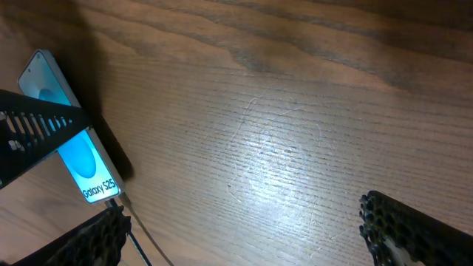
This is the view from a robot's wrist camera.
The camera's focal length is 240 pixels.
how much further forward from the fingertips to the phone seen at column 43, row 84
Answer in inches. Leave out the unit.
5.5
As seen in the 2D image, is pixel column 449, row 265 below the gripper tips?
yes
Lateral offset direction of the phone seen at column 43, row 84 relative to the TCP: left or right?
left
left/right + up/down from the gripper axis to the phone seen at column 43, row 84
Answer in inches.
left: 6.8 and up: 0.8
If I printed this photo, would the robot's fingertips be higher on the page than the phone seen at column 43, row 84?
no
